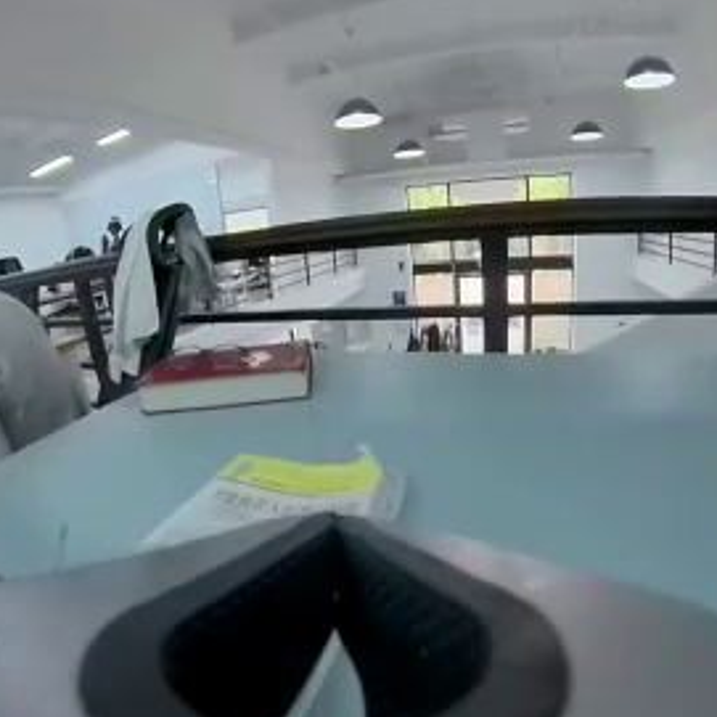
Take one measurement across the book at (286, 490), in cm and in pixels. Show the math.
Actual size ≈ 21.0 cm
Endpoints: (181, 503), (400, 478)
Apparent size = √((400 - 181)² + (503 - 478)²) = 220 px
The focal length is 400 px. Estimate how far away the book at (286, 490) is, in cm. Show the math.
Depth = focal length × actual size / apparent size = 400 × 21.0 / 220 = 38.2 cm
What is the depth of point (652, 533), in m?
0.250
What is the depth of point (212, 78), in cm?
386.7
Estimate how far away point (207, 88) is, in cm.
384.4
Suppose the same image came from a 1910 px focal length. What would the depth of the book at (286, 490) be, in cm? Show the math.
Depth = focal length × actual size / apparent size = 1910 × 21.0 / 220 = 182.3 cm
